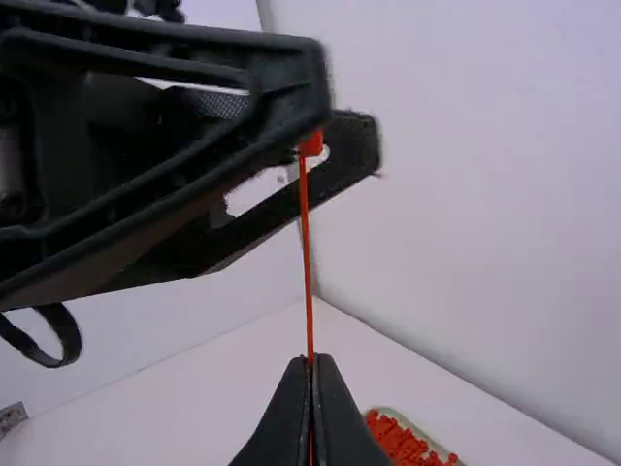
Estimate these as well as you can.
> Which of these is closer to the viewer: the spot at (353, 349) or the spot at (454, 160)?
The spot at (454, 160)
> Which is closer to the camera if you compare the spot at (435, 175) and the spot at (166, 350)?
The spot at (435, 175)
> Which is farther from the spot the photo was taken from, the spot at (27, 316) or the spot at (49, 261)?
The spot at (27, 316)
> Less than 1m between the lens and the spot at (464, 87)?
Yes
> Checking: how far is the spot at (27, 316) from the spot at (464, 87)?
0.792m
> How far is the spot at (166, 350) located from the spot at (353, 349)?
0.392m
